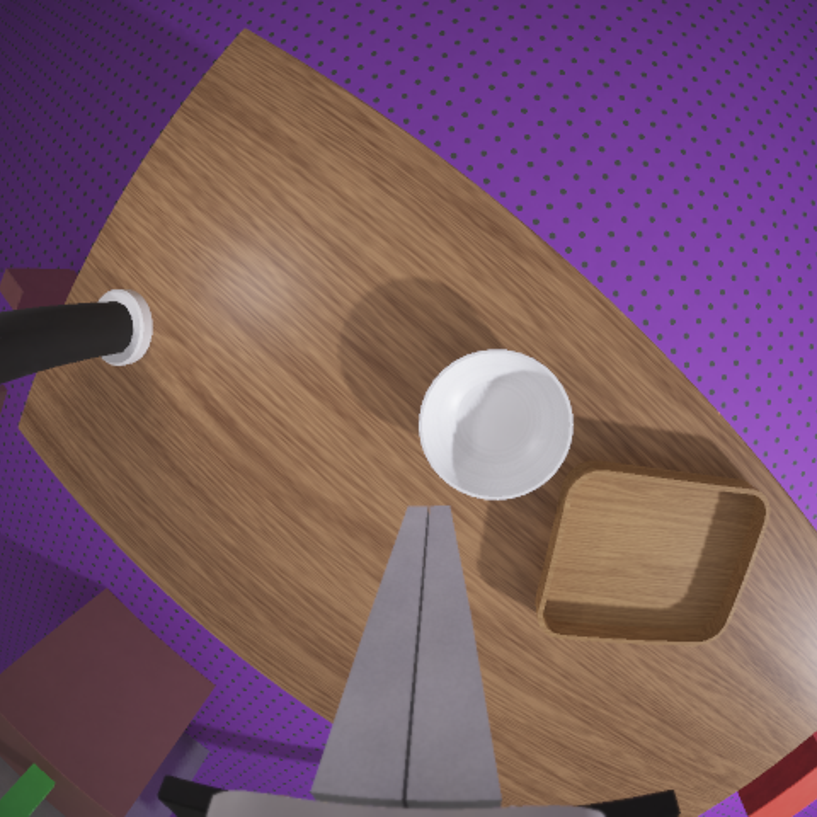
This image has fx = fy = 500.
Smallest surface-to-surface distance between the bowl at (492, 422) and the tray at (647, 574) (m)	0.025 meters
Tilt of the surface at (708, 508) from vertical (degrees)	90 degrees
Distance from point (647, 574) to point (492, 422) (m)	0.246 meters
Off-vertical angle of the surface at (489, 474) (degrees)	43 degrees
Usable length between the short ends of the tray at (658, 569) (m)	0.223 meters
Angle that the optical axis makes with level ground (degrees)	75 degrees
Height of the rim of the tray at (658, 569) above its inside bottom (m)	0.027 meters
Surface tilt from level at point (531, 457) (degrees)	44 degrees
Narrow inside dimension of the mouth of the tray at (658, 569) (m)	0.187 meters
